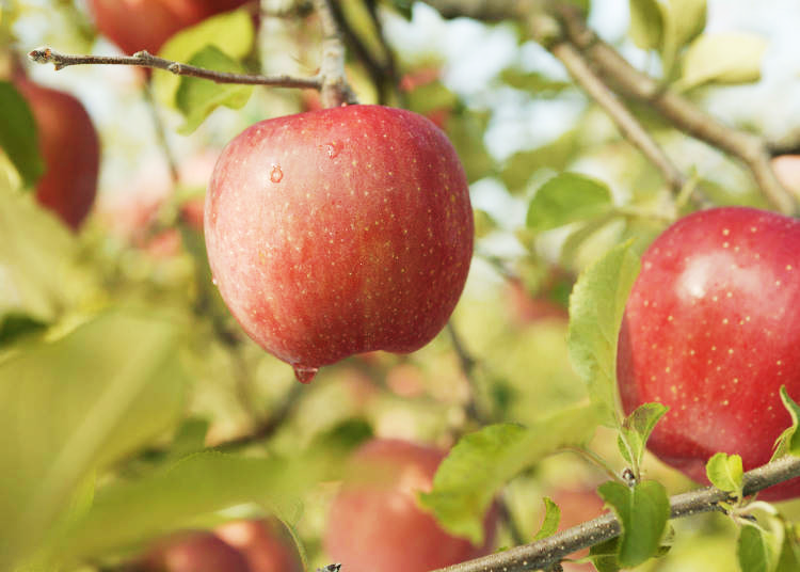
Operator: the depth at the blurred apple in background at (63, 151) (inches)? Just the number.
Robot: 23.7
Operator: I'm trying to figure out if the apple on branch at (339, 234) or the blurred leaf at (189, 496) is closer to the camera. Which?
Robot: blurred leaf
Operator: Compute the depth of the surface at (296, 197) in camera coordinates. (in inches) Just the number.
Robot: 14.9
